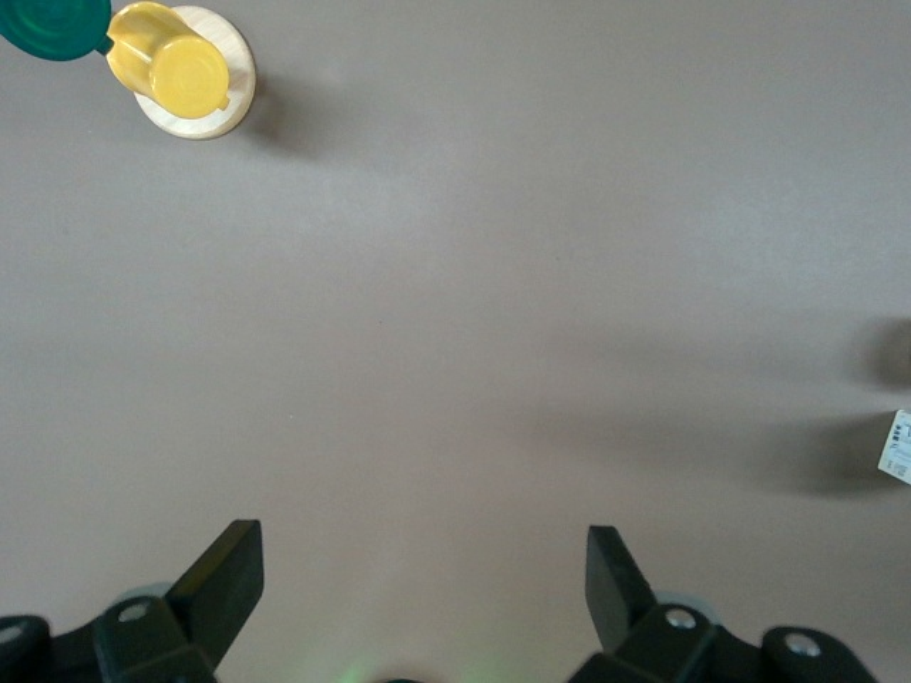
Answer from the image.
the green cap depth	33cm
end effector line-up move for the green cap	left: 24cm and up: 24cm
